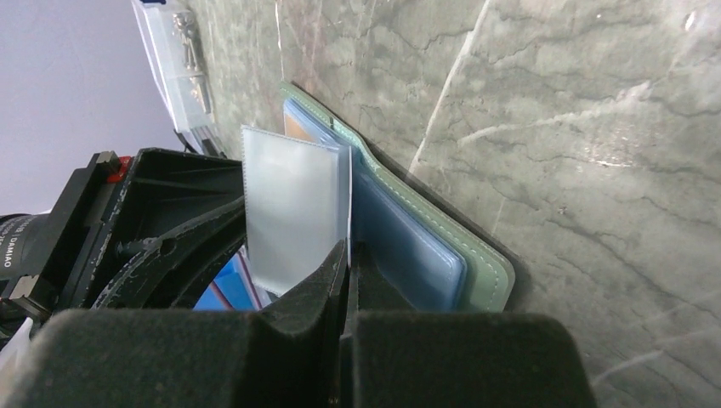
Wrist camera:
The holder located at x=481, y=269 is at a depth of 4.1 in.
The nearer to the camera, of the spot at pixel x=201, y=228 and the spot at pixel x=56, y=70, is the spot at pixel x=201, y=228.
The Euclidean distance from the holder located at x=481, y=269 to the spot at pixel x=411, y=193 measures 1.4 in.
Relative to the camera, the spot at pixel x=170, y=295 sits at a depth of 7.1 in.
